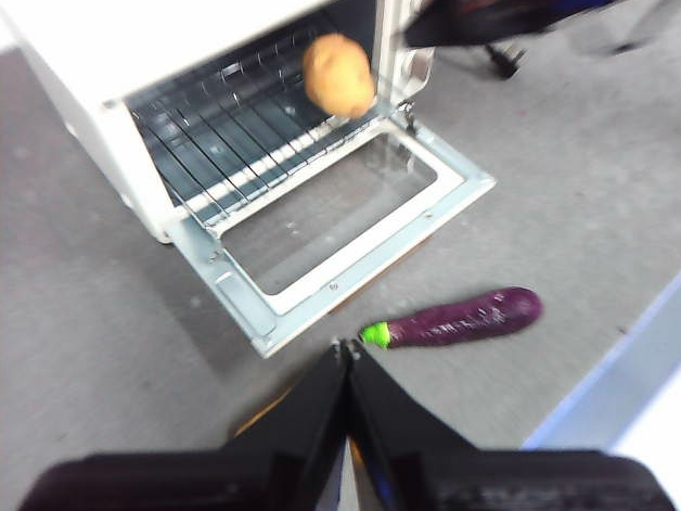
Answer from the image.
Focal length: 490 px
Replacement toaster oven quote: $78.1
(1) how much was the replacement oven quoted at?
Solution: $78.1
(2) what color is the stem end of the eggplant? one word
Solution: Green
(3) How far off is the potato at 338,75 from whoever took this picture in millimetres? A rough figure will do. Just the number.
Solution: 474
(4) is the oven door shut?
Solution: No, it's open
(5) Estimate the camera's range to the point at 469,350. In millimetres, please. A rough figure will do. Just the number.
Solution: 448
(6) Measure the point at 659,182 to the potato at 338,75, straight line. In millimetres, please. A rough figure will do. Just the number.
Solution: 379
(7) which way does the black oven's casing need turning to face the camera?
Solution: The oven casing is white, not black
